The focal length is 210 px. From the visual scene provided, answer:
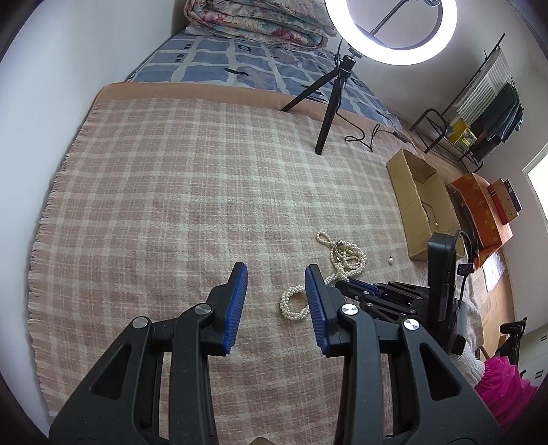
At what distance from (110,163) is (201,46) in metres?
0.679

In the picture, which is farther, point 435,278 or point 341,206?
point 341,206

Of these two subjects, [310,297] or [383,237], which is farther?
[383,237]

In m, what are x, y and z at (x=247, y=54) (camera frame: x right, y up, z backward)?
(-0.103, 0.611, -0.622)

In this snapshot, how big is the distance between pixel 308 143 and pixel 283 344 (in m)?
0.352

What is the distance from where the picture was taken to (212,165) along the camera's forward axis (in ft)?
0.979

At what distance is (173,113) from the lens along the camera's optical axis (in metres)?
0.327

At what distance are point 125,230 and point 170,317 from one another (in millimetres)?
116

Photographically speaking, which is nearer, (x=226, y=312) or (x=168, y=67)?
(x=226, y=312)

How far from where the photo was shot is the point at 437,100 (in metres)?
1.526

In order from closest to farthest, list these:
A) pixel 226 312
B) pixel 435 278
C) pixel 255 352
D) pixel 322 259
pixel 226 312 < pixel 435 278 < pixel 255 352 < pixel 322 259

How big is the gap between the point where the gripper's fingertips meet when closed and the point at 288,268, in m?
0.133

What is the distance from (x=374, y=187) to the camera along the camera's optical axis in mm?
402

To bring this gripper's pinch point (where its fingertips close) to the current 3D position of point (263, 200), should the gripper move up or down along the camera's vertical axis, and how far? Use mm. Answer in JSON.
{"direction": "up", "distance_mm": 56}

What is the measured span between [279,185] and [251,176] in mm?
44

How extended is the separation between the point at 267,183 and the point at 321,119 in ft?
0.885

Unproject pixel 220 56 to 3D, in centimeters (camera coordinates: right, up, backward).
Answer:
(-18.7, 55.0, -55.7)

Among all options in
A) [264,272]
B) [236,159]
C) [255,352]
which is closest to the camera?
[255,352]

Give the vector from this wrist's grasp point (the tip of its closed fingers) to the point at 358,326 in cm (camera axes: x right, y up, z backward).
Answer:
(3.1, -0.6, 6.5)

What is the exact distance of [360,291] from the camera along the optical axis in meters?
0.230

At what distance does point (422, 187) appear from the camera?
48.4 cm

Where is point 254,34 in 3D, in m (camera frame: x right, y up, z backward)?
(-0.095, 0.868, -0.730)

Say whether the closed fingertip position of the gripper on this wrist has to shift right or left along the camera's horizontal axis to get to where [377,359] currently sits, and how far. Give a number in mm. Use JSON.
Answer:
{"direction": "right", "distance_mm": 33}

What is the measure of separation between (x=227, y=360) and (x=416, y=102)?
8.139 feet

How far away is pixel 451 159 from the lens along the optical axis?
1936 millimetres

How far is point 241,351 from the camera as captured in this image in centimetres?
19.3

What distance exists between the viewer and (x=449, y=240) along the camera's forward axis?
0.144 meters
